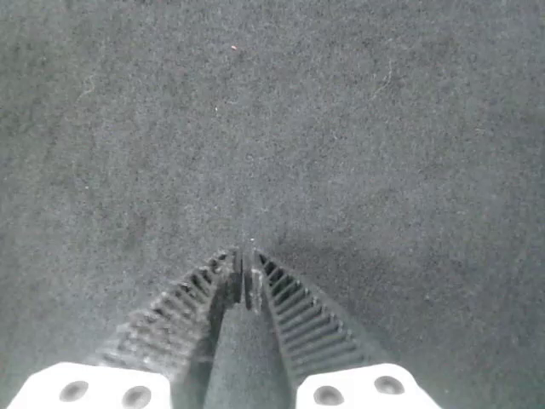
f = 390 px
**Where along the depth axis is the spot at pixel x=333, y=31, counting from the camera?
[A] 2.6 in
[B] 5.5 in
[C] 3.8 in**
[B]

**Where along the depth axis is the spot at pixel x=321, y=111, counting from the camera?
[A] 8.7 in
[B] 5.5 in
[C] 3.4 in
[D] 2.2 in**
[B]

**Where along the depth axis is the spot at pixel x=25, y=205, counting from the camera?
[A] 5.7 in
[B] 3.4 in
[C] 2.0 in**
[A]

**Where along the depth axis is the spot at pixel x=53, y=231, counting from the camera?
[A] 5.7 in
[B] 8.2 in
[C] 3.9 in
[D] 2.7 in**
[A]

